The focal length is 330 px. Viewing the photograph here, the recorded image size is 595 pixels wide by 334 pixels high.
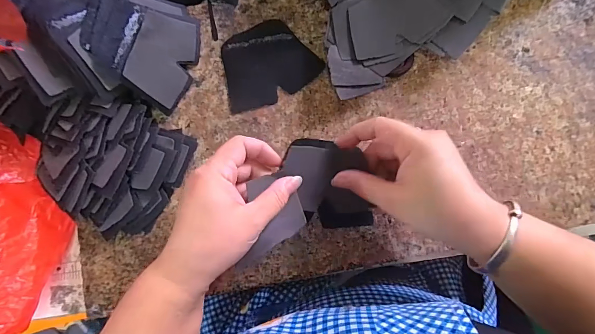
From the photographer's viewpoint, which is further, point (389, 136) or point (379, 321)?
point (389, 136)

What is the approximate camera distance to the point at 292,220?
0.274 m

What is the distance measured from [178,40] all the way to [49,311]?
1.018 feet

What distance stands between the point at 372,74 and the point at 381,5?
0.067m

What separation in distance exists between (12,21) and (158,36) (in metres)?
0.104

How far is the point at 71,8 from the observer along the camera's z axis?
278 mm

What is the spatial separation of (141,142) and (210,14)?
0.502 ft

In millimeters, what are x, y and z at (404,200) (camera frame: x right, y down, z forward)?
(79, 25, 242)

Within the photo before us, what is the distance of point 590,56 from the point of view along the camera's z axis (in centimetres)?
32.1

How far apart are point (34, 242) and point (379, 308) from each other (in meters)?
0.312

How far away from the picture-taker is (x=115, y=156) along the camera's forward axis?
299 millimetres

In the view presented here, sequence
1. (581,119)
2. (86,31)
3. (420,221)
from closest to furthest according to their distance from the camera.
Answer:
(420,221), (86,31), (581,119)

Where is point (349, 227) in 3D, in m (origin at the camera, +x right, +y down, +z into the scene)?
(0.050, 0.058, 0.311)

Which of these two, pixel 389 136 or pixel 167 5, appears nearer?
pixel 389 136

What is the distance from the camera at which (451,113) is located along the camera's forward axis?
322 mm

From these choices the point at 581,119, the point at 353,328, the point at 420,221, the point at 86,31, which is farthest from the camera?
the point at 581,119

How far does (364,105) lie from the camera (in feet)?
1.073

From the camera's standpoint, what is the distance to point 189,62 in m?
0.331

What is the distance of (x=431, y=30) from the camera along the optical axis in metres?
0.309

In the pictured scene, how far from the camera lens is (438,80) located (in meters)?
0.326

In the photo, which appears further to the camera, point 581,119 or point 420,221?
point 581,119

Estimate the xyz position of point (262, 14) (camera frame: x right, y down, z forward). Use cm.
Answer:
(-3.6, -16.0, 34.1)

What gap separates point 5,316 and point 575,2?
0.613m
